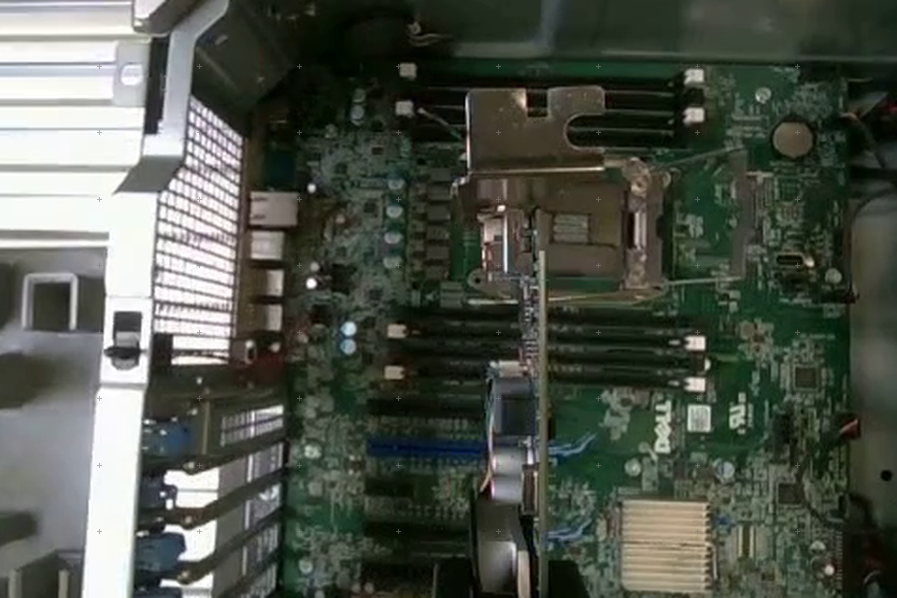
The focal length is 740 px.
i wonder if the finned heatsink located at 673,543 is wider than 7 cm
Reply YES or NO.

NO

